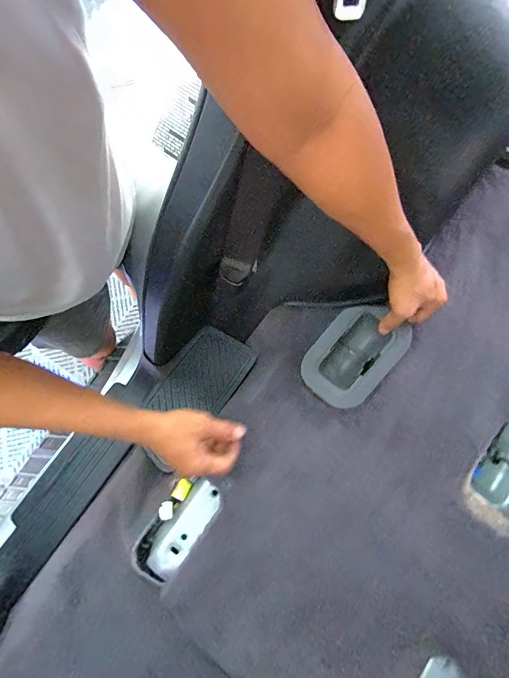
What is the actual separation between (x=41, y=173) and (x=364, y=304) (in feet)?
1.42

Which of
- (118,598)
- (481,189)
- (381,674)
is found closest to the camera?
(381,674)

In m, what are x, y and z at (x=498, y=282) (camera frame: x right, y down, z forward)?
(0.376, -0.088, 0.558)

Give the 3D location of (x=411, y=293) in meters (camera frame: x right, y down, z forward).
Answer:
(0.197, -0.059, 0.453)

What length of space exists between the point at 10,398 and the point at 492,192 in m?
0.73

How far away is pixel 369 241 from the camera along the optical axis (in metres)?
0.41

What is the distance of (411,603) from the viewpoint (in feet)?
1.61

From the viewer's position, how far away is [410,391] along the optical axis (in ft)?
1.76

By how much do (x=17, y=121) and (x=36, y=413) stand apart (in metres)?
0.31

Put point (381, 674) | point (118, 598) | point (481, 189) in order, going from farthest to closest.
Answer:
point (118, 598) → point (481, 189) → point (381, 674)

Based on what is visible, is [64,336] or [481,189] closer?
[481,189]

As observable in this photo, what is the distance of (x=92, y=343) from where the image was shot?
696mm

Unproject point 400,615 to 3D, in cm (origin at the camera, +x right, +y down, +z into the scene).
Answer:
(19.2, 36.4, 49.2)

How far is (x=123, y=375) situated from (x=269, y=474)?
0.41m

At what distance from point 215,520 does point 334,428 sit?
0.22 metres

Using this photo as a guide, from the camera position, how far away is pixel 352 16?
0.23 metres

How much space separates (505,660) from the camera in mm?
483

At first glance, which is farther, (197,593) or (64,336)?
(64,336)

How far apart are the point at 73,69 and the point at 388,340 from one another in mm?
467

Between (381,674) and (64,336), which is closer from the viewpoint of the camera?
(381,674)

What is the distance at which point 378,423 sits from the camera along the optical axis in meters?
0.54

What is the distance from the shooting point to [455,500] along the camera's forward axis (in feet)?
1.70

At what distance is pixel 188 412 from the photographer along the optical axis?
45.5cm
